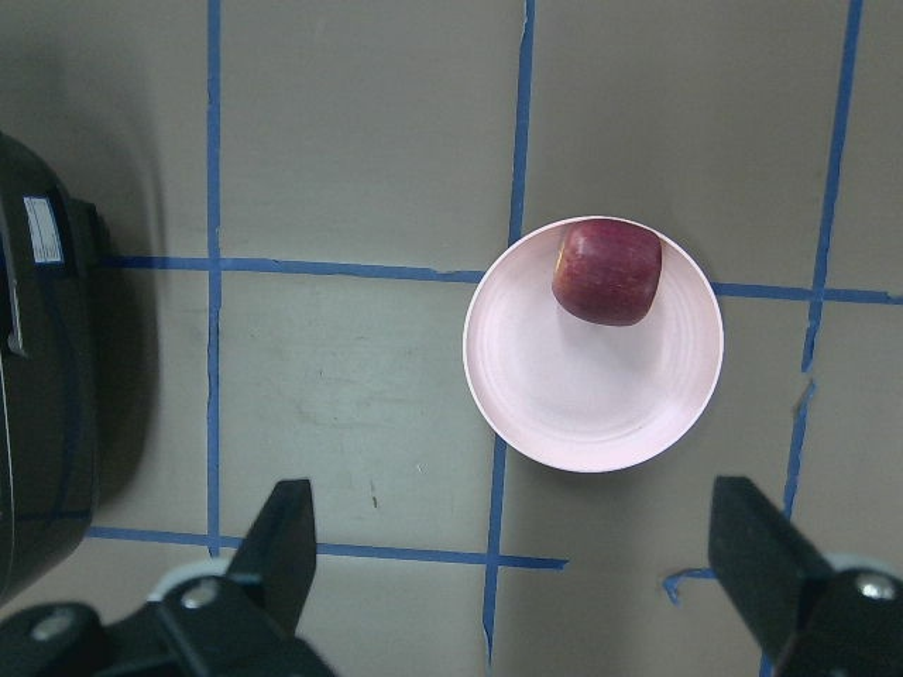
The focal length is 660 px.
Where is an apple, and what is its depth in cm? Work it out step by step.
Pixel: (607, 275)
Edges: (596, 322), (618, 220)
Size in the image = √((618 − 596)² + (322 − 220)²) = 104 px
Physical size ≈ 7.2 cm
Distance from the camera = focal length × physical size ÷ size in the image = 660 × 7.2 ÷ 104 = 45.7 cm
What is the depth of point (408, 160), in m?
0.517
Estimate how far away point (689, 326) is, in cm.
51.2
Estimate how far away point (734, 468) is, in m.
0.542
